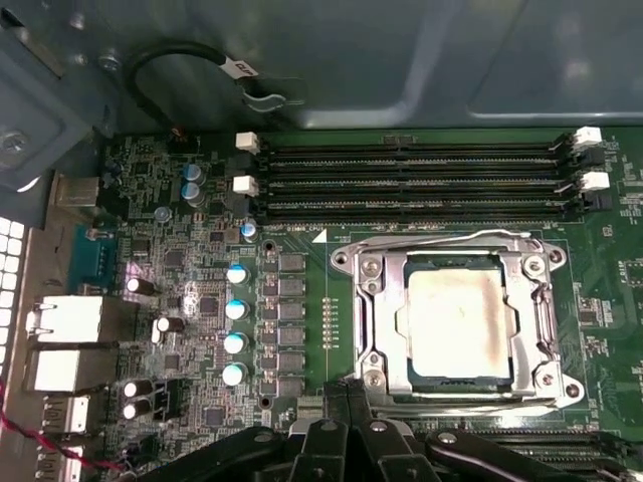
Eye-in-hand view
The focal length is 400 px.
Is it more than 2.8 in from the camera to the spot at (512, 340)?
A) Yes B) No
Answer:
A
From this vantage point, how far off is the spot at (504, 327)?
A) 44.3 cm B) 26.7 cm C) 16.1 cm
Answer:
C
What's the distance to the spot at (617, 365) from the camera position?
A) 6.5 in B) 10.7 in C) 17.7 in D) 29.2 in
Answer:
A
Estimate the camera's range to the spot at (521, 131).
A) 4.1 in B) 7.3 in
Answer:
B
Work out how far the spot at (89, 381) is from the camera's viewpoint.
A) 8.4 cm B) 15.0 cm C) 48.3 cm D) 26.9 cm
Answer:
B
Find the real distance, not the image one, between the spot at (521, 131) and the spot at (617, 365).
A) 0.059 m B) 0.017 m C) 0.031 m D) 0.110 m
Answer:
D
